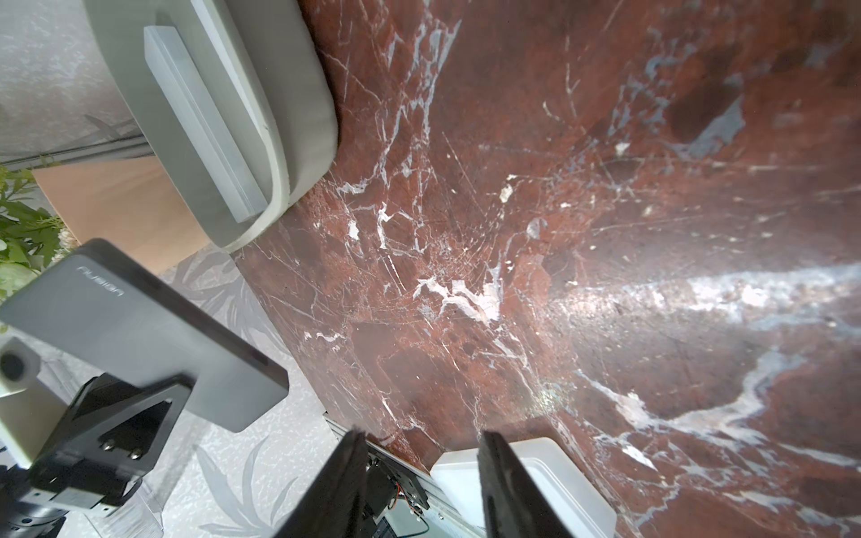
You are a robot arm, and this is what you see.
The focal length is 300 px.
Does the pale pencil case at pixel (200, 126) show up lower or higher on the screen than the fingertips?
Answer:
higher
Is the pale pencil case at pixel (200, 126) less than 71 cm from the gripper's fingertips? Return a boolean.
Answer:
true
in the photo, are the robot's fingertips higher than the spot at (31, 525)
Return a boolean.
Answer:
true
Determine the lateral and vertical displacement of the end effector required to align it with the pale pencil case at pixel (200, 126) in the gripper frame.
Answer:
24.7 cm left, 7.2 cm up
